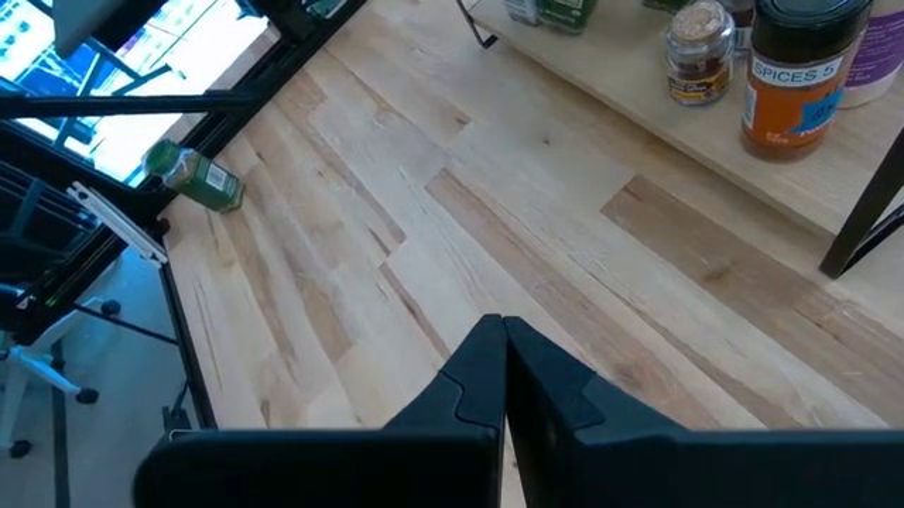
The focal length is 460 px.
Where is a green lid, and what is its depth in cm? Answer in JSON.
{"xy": [161, 157], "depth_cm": 52.4}
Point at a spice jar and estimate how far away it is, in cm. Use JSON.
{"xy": [701, 28], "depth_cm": 27.4}
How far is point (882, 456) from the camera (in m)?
0.035
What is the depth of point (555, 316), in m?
0.350
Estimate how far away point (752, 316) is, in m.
0.292
